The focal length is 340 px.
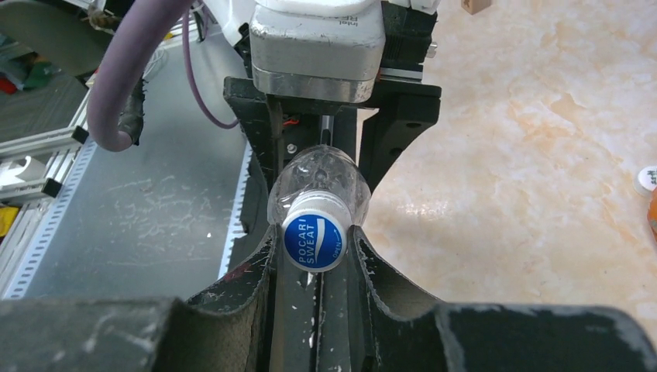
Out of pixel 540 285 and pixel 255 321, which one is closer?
pixel 255 321

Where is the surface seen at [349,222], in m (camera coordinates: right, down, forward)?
(0.009, 0.014, 0.143)

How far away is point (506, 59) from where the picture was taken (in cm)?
43.2

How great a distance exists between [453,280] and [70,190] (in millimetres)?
648

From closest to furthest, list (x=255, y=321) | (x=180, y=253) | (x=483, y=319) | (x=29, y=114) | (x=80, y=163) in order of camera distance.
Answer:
(x=483, y=319), (x=255, y=321), (x=180, y=253), (x=80, y=163), (x=29, y=114)

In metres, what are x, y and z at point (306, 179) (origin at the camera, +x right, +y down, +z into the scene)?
(-0.011, -0.004, 0.161)

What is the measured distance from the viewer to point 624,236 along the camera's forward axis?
0.29 metres

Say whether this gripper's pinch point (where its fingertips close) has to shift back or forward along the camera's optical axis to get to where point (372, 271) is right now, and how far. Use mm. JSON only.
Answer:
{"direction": "back", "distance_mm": 54}

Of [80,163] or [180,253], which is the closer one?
[180,253]

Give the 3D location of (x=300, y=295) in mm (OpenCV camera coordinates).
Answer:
(-30, 117, 365)

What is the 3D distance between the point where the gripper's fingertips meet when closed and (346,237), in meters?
0.02

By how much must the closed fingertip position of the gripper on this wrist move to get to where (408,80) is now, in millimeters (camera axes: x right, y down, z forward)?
(42, -72, 10)

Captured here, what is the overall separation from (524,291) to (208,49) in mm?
683

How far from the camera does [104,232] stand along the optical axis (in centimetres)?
50.9

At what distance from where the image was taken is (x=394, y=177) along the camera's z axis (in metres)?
0.40

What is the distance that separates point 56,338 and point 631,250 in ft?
1.28

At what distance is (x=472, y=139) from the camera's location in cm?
39.2

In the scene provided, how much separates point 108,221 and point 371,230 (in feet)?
1.36

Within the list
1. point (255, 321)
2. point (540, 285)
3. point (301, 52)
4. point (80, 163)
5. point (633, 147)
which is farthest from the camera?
point (80, 163)

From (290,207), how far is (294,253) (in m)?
0.02

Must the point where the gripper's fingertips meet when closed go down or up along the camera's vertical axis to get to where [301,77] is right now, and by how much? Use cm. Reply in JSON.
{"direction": "up", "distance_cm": 5.6}

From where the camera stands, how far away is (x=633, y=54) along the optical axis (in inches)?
14.83

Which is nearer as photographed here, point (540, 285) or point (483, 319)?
point (483, 319)

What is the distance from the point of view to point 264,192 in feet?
1.46

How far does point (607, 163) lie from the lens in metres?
0.33

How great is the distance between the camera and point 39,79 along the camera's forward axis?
9.592 feet

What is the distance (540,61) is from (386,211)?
0.888 feet
